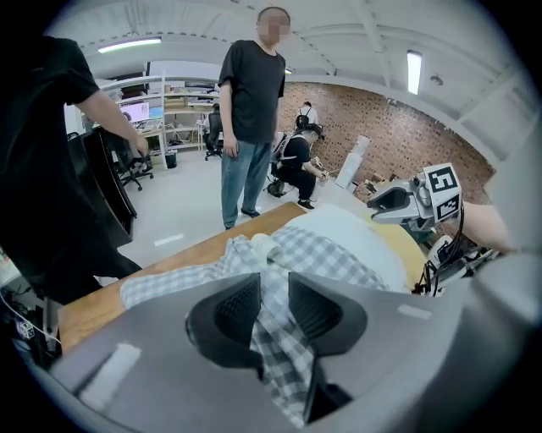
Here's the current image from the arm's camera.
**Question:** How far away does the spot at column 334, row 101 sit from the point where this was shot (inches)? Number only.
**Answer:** 108.2

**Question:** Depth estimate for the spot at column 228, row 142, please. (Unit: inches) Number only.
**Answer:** 26.7

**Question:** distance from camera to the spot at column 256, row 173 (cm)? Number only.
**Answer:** 105.8

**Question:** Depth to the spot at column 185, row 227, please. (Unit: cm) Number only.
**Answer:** 117.1

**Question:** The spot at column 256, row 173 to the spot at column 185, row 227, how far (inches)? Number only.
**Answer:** 36.6

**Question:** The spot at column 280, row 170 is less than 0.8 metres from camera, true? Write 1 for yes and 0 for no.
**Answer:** 0

